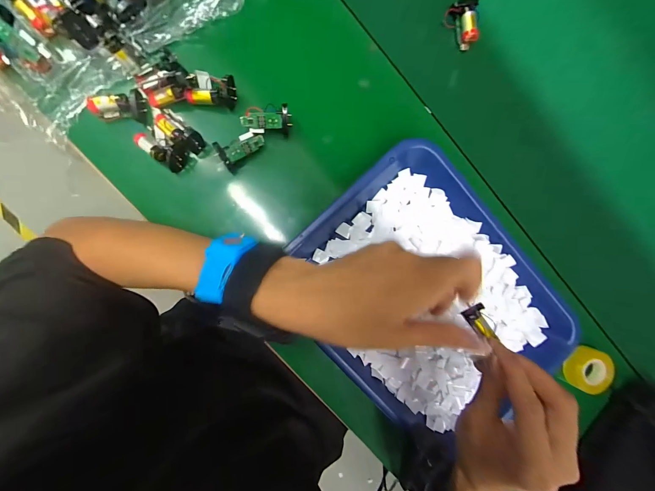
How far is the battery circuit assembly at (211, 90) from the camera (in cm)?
30.7
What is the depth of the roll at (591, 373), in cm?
38.6
